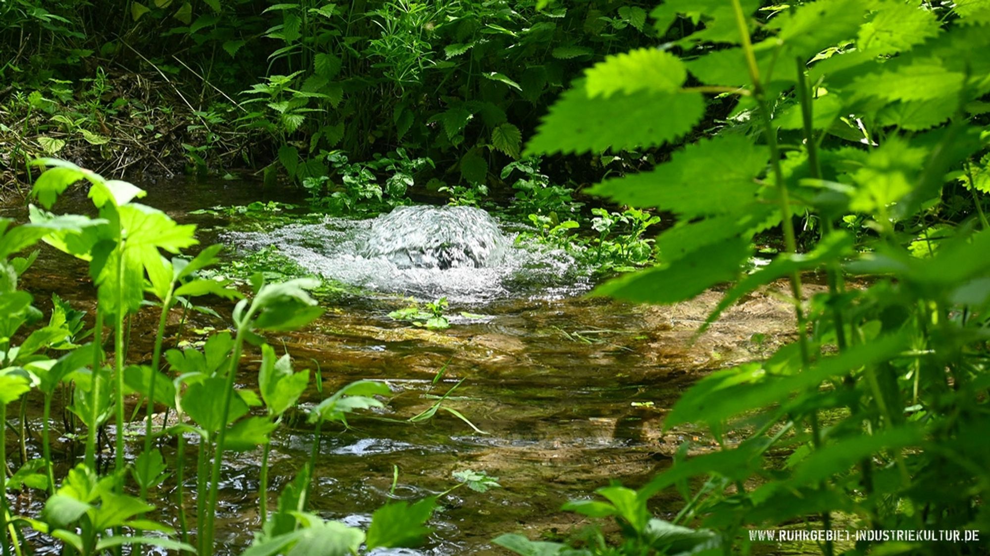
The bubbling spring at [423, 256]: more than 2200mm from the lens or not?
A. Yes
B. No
A.

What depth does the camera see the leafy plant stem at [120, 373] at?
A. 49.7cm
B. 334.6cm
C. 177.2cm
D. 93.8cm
C.

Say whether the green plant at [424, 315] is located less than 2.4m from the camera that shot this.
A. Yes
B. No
B.

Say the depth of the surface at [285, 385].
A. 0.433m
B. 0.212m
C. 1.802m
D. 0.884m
C.

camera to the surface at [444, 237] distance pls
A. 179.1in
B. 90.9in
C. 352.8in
A.

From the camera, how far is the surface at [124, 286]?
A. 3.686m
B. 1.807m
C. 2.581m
B.

